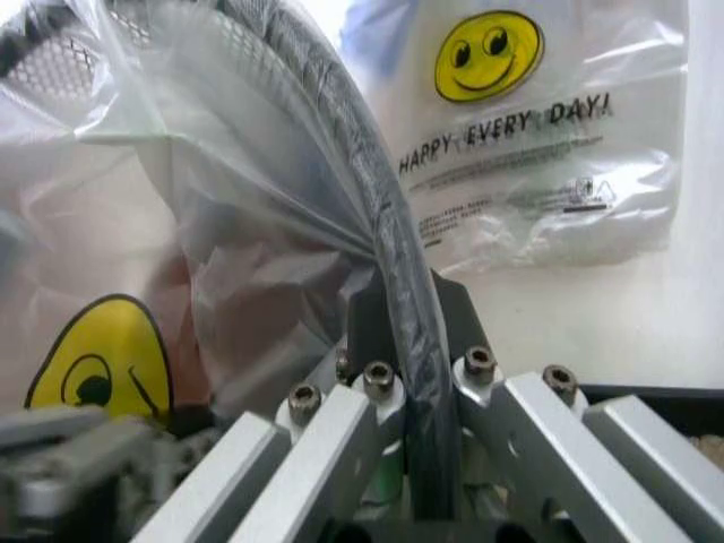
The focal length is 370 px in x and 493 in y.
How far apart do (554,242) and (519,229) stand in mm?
37

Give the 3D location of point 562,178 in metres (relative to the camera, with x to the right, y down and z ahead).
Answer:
(0.208, -0.072, 0.373)

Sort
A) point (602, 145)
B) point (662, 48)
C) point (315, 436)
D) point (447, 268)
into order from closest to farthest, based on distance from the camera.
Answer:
1. point (315, 436)
2. point (662, 48)
3. point (602, 145)
4. point (447, 268)

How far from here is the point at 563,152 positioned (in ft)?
1.20

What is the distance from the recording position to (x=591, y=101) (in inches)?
13.37

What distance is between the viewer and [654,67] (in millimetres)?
305

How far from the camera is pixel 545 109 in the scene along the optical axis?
0.36 meters

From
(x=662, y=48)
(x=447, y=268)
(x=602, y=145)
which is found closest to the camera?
(x=662, y=48)

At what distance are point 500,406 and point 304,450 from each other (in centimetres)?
4.3

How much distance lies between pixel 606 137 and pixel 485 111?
0.11 m

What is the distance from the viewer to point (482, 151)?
39.3 cm

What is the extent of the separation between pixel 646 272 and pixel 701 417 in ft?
0.50

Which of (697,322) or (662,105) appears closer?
(662,105)

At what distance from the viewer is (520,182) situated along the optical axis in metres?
0.39

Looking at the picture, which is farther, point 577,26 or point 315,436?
point 577,26

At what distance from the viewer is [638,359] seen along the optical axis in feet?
1.38

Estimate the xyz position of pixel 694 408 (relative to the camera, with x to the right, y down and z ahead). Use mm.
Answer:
(382, 116, 414)

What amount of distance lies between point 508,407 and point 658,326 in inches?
17.32

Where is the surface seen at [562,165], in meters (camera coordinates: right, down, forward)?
(0.207, -0.081, 0.370)

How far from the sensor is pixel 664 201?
1.095ft

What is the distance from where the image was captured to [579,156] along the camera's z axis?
14.21 inches

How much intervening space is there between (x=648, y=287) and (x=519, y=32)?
0.25 metres

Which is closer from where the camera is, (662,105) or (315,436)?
(315,436)
